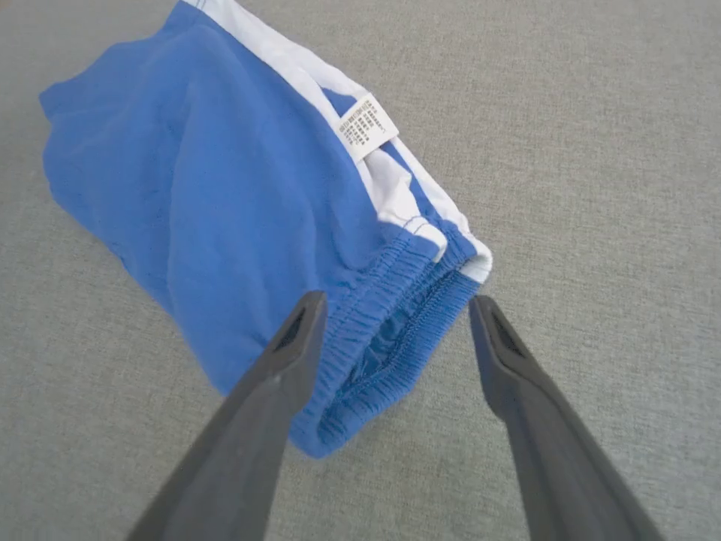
(1) distance the spot at (x=408, y=92) and the shorts @ (x=218, y=188)
Give it in cm. Answer in JSON.
Solution: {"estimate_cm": 12.8}
(2) Depth to the spot at (x=408, y=92), please. Give it in cm. Answer in JSON.
Solution: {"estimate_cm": 22.5}
(3) Tell me: the spot at (x=589, y=514) or the spot at (x=558, y=210), which is nearer the camera? Answer in JSON.
Solution: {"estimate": "spot at (x=589, y=514)"}
(4) The spot at (x=79, y=186) or the spot at (x=288, y=237), farther from camera? Answer in JSON.
Solution: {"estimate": "spot at (x=79, y=186)"}
(5) The spot at (x=88, y=89) or the shorts @ (x=218, y=188): which one is farther away from the camera? Answer in JSON.
Solution: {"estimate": "spot at (x=88, y=89)"}
(6) Would you say the spot at (x=173, y=259) sits under 12 centimeters away from the camera? Answer in JSON.
Solution: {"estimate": false}
(7) need distance the spot at (x=558, y=210) to the spot at (x=288, y=237)
Give it in cm. Answer in JSON.
Solution: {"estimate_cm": 13.1}
